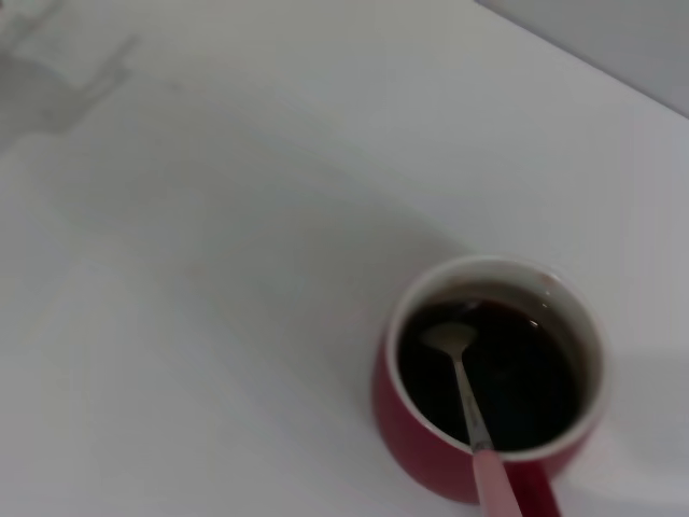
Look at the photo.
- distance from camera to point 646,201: 35.4 centimetres.
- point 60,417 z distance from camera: 31.4 centimetres.
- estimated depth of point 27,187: 37.3 centimetres.
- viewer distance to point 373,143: 37.7 centimetres.
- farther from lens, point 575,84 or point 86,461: Point 575,84.
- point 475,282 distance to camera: 26.5 centimetres.
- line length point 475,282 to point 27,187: 26.2 centimetres.
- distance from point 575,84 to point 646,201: 8.5 centimetres.
